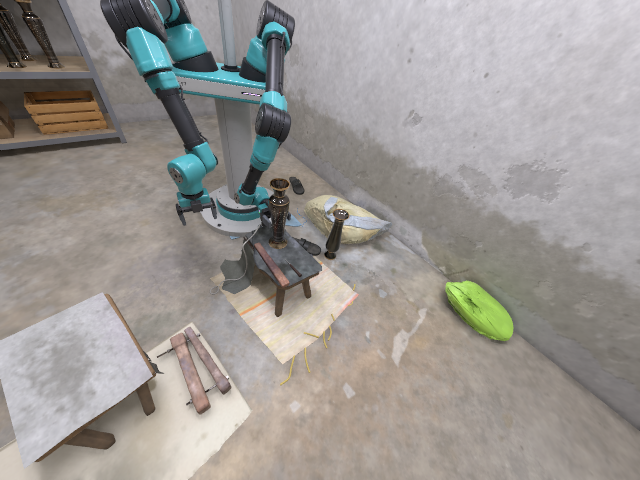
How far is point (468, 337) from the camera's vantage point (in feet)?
4.08

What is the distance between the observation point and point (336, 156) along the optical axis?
189.8cm

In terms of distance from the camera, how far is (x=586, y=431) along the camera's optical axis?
101.4cm

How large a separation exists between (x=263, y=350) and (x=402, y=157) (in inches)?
51.37

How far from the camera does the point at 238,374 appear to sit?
97.6cm

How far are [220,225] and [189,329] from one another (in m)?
0.66

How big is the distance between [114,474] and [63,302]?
761 millimetres

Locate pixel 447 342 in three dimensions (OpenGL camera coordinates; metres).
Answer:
(0.644, -0.518, -1.208)

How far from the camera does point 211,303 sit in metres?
1.17

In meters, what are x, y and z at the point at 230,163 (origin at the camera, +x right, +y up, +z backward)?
(-0.505, 0.432, -1.349)

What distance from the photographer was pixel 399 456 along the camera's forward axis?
34.17 inches

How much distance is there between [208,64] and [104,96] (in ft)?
4.74

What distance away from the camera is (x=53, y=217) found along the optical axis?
1403mm

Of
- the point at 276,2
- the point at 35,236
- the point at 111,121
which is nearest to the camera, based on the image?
the point at 35,236

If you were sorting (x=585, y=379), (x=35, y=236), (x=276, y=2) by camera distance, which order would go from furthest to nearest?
(x=276, y=2) > (x=35, y=236) > (x=585, y=379)

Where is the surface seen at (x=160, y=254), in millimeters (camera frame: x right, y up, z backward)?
(-887, -81, -1330)

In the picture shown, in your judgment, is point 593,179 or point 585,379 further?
point 585,379

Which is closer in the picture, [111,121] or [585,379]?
[585,379]

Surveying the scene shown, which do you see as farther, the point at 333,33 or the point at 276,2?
the point at 276,2

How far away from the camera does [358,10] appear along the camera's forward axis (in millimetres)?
1338

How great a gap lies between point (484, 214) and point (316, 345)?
1.06 metres

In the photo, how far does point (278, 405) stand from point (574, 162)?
4.794ft

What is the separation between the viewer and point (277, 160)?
2.26 m
